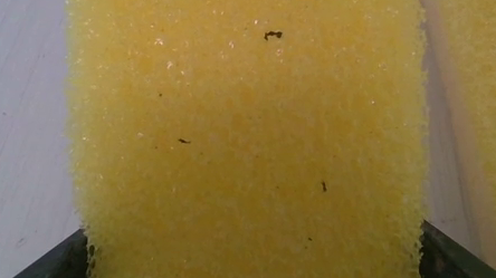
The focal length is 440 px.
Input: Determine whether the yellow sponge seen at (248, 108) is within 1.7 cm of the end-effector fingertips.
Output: no
